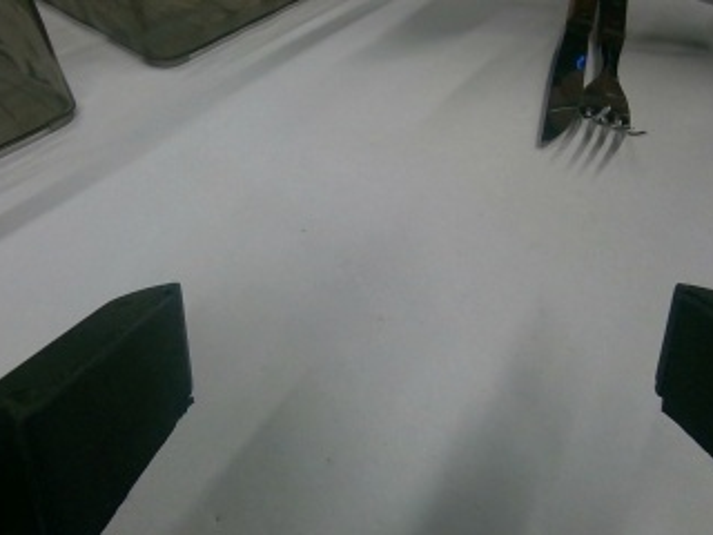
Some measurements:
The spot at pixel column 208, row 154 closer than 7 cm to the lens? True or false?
False
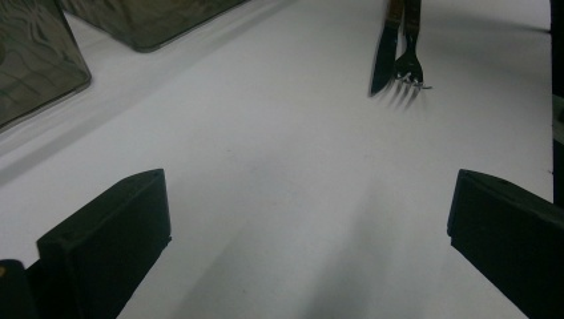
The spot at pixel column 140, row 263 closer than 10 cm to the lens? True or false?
True
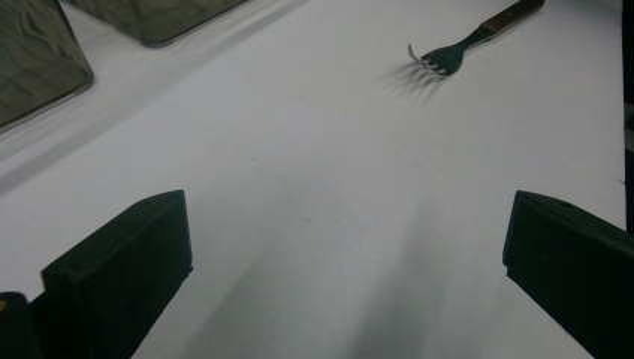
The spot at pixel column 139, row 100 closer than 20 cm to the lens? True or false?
True
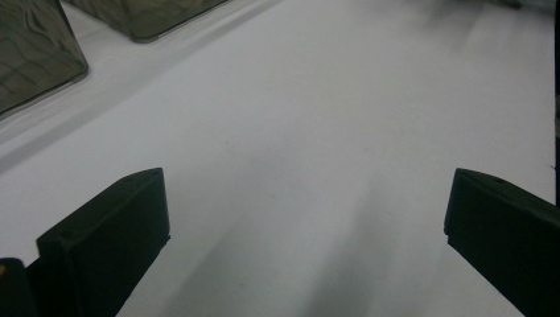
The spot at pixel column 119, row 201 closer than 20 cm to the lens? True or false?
True
